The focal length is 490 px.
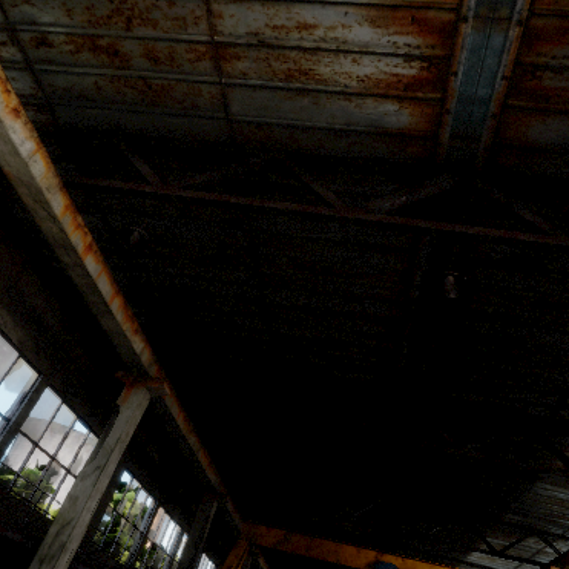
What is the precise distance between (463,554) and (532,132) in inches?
860

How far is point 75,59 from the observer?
8.03 meters

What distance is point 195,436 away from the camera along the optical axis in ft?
48.2

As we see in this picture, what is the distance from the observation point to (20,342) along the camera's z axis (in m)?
11.8

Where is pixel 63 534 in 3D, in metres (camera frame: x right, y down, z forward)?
(-4.18, 4.81, 9.32)

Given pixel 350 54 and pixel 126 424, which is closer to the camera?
pixel 350 54

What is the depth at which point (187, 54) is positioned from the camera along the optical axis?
7475mm

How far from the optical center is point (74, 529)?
9388mm

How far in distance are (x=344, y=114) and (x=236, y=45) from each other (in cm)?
174

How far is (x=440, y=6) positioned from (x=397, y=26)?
1.81ft

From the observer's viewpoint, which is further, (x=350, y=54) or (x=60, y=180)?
(x=60, y=180)

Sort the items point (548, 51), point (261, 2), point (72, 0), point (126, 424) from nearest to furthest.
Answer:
point (548, 51), point (261, 2), point (72, 0), point (126, 424)

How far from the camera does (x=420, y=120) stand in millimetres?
7203

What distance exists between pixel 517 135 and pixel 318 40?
3053 millimetres

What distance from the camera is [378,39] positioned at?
259 inches

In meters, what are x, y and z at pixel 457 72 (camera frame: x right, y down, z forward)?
(2.32, -2.75, 6.60)

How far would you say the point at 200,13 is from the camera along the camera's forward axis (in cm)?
701

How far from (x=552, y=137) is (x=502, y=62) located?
1315mm

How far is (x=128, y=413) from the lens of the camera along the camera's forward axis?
1097 centimetres

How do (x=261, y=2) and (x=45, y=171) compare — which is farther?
(x=45, y=171)

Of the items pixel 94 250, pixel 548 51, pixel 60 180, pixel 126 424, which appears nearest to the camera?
pixel 548 51

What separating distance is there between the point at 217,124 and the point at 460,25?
152 inches

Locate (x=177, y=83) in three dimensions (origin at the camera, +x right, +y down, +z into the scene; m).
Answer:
(-1.56, -2.96, 7.86)
